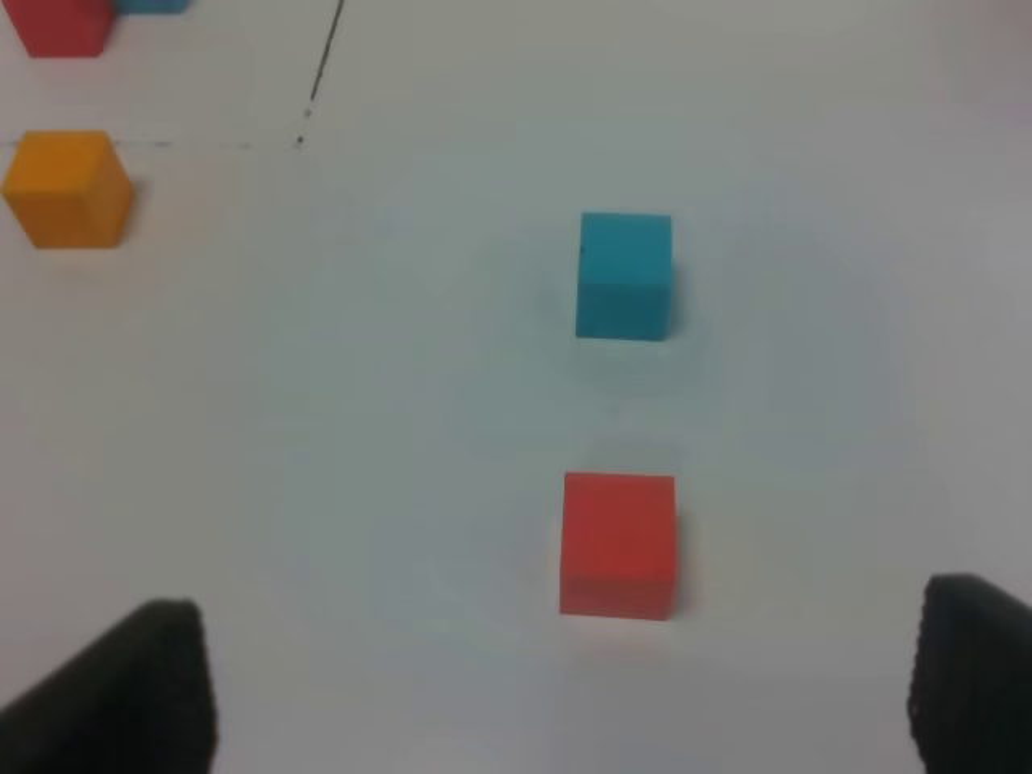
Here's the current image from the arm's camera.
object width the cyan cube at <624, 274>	3.9 centimetres.
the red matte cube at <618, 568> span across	3.9 centimetres.
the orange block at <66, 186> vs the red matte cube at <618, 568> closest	The red matte cube.
